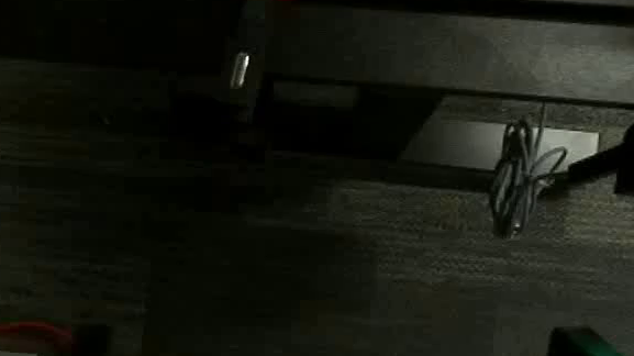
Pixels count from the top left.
<question>What's the range from the camera to the spot at pixel 6,234? A rough figure will do.</question>
<answer>126cm</answer>
<question>What distance separates the spot at pixel 431,157 from the camera? A rough figure will do.</question>
<answer>115cm</answer>
<question>What's the z-distance of the spot at pixel 247,262 from the camera? A rough figure will do.</question>
<answer>125cm</answer>
<question>How far is the spot at pixel 346,331 from where the picture was taken? A rough figure will do.</question>
<answer>124cm</answer>
